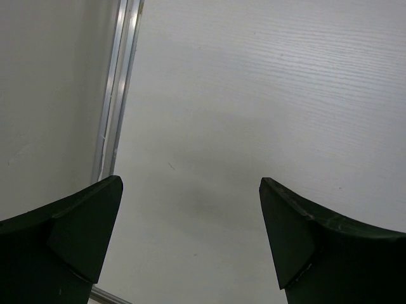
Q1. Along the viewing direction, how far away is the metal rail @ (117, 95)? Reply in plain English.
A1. The metal rail @ (117, 95) sits about 36.5 centimetres away.

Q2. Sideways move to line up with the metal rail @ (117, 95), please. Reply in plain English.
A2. Best guess: 11.5 centimetres left.

